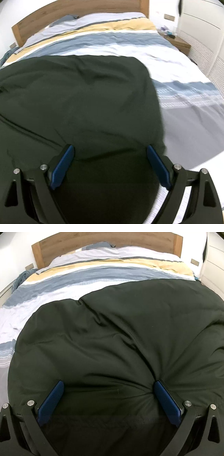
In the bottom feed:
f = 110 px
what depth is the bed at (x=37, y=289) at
about 50.6 centimeters
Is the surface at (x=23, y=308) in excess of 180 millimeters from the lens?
yes
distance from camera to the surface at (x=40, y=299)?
about 40.2 centimeters
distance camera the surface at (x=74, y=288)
about 42.0 centimeters
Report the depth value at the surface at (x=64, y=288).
about 43.9 centimeters
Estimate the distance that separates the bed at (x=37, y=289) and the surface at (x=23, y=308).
about 21.2 centimeters
